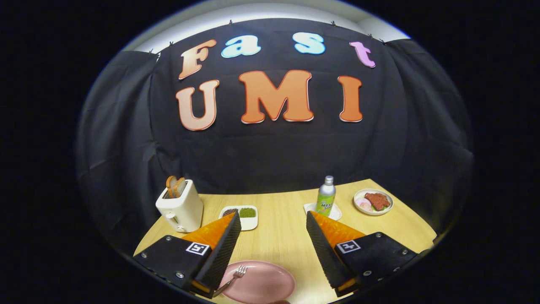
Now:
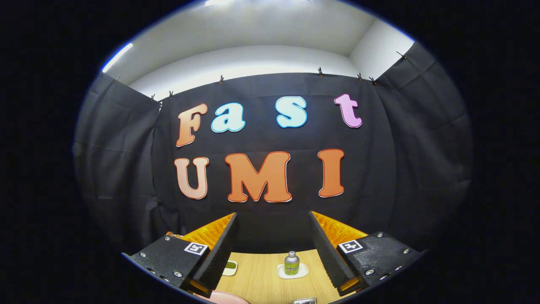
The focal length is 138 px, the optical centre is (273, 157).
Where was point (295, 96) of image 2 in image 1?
[312, 33]
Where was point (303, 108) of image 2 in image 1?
[320, 42]
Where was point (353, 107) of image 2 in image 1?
[367, 52]
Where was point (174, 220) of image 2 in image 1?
[176, 167]
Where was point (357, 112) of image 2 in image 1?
[371, 57]
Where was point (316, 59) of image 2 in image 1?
[327, 14]
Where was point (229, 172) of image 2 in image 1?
[244, 90]
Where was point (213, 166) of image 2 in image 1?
[224, 88]
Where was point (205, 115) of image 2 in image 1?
[213, 47]
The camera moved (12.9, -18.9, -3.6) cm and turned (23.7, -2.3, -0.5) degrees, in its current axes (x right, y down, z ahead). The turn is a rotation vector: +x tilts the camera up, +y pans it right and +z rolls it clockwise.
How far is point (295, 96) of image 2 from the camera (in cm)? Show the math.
Match in image 1: (312, 33)
Lens distortion: too large to triangulate
Depth by eye ≈ 80.9 cm
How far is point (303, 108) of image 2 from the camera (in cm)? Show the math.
Match in image 1: (320, 42)
Lens distortion: too large to triangulate
Depth by eye ≈ 78.8 cm
